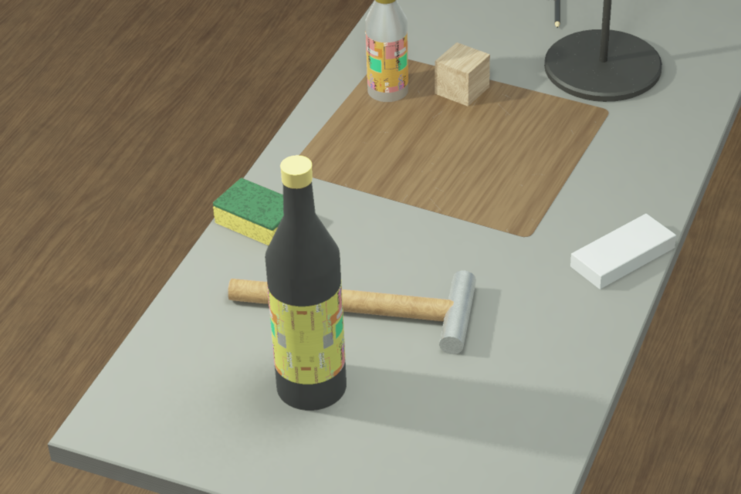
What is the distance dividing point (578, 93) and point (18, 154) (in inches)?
62.90

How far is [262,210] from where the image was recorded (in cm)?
204.5

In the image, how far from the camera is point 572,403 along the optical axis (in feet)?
6.02

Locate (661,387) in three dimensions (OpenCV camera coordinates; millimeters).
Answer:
(497, 241, 2954)

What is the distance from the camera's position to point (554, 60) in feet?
7.54

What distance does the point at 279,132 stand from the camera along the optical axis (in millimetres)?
2216

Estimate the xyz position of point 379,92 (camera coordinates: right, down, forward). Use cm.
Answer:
(1.2, -20.2, 225.2)

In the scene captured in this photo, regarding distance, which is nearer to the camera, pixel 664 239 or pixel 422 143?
pixel 664 239

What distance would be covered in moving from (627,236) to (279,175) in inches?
17.38

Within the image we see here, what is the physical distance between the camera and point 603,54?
7.488 feet

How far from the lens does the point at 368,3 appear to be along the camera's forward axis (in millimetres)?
3899

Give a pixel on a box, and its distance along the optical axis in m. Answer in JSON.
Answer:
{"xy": [623, 251], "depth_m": 1.989}

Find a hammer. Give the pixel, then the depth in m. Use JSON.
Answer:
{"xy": [394, 306], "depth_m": 1.929}

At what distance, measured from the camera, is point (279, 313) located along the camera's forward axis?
5.778 ft

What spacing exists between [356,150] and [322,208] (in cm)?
12.0

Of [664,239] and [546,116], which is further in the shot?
[546,116]

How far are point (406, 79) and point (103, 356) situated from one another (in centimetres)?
103.6

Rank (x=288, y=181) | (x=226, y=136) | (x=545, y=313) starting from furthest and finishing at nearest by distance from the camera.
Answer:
(x=226, y=136) → (x=545, y=313) → (x=288, y=181)

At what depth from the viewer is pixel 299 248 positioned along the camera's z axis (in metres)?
1.71
